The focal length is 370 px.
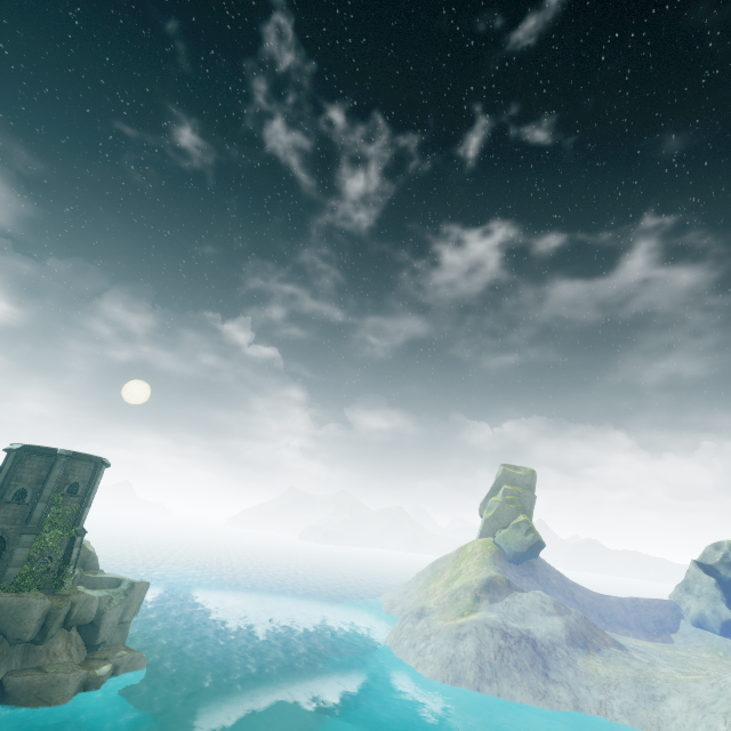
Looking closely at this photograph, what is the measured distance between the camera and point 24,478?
90.3ft

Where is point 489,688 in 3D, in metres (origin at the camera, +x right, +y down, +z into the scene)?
(10.58, 27.55, 31.20)

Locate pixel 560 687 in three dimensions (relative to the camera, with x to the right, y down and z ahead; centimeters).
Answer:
(1668, 2753, 3130)

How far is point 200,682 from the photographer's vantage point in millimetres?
47094

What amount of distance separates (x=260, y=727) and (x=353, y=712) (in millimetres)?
10705

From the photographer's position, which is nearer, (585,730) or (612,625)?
(585,730)

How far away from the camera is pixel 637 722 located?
1101 inches

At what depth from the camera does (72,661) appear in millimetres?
25656

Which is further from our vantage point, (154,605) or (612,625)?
(154,605)

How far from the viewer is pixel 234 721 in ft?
115

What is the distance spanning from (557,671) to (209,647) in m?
48.9

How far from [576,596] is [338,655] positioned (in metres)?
35.2

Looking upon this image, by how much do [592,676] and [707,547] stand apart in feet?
113

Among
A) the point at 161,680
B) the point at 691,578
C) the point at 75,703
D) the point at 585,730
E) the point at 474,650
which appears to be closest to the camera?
the point at 75,703

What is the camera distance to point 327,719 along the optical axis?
106ft

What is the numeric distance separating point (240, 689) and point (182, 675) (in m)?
15.9

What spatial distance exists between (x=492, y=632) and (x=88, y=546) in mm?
39212

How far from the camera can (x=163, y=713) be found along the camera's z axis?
40.3 m

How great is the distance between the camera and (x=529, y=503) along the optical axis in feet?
213

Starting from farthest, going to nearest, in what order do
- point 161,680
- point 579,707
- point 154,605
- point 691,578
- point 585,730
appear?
1. point 154,605
2. point 691,578
3. point 161,680
4. point 579,707
5. point 585,730

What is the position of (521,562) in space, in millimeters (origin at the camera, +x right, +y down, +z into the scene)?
(24487, 30946, 57406)

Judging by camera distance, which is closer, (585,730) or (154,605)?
(585,730)

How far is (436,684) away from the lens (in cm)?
3219
